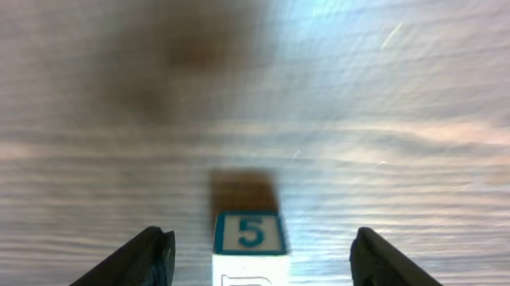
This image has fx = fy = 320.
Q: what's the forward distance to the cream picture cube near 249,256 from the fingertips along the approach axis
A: 13 mm
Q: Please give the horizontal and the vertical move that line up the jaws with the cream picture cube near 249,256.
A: 0 mm right, 19 mm down
